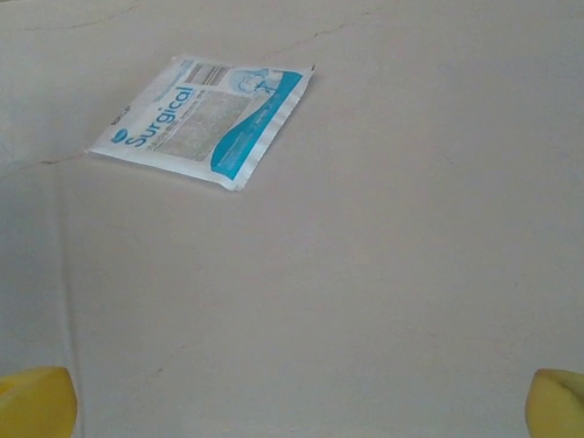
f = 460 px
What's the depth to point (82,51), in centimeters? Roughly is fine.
around 35 centimeters

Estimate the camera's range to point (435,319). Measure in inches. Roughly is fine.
around 7 inches

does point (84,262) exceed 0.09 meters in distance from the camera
yes

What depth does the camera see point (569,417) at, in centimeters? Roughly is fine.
around 8 centimeters

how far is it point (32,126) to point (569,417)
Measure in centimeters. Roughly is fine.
around 32 centimeters

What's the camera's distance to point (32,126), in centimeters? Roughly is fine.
around 30 centimeters

